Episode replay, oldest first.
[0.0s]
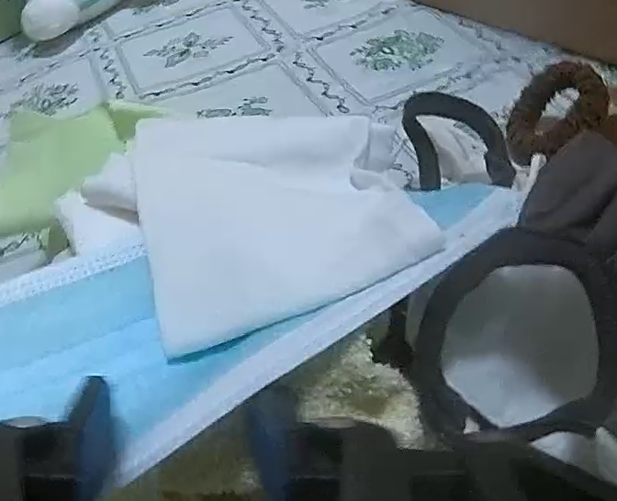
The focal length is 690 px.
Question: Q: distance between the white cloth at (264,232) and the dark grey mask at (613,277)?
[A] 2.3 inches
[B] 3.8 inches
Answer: [B]

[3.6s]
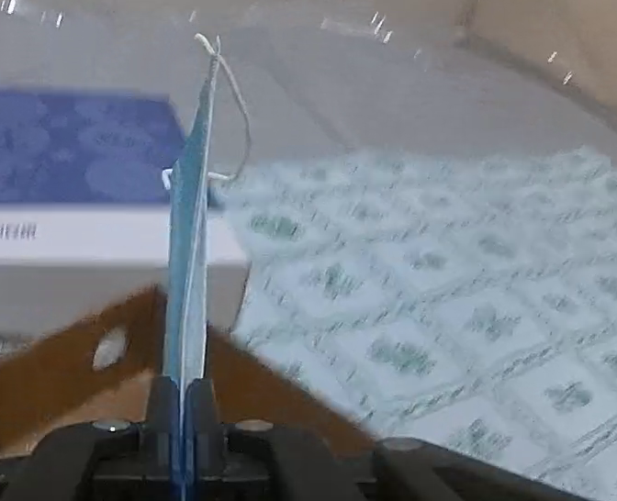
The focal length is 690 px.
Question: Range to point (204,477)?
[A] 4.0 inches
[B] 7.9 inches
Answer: [A]

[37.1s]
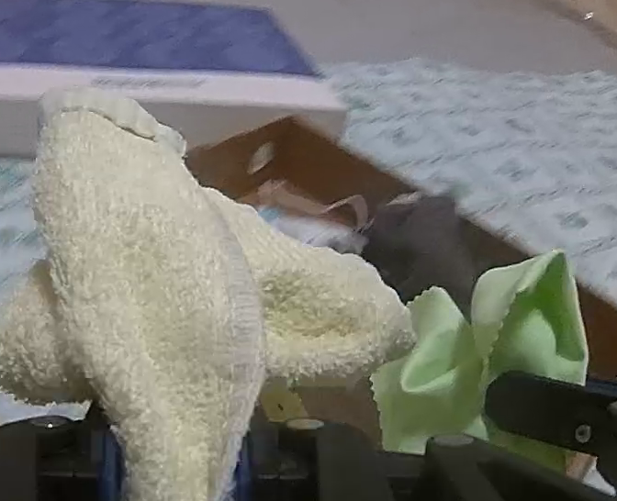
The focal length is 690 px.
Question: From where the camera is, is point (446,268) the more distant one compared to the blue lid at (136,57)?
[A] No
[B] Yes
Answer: [A]

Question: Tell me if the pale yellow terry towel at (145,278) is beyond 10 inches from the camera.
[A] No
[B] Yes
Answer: [A]

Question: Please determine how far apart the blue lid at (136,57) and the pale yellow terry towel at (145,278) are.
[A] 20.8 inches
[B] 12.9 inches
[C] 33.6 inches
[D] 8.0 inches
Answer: [A]

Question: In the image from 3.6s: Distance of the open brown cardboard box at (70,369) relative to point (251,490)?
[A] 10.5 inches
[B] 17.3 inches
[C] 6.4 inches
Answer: [A]

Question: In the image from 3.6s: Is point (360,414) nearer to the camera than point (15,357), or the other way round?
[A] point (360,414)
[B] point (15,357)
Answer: [B]

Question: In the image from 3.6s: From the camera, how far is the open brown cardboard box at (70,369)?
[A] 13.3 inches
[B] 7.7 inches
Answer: [A]

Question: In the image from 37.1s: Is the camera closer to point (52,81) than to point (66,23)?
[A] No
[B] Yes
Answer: [B]

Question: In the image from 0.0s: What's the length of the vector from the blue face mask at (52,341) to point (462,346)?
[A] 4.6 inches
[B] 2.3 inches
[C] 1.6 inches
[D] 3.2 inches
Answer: [A]

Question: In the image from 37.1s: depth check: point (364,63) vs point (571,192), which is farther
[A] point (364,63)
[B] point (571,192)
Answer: [A]

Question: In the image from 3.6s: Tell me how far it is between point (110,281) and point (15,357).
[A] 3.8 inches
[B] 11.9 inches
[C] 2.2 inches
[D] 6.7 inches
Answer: [A]

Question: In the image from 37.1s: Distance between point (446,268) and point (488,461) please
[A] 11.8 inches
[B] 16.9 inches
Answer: [A]

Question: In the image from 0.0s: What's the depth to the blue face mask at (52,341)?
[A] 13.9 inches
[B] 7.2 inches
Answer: [B]

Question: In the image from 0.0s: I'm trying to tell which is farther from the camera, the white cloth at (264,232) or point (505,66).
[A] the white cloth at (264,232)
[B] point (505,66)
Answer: [B]

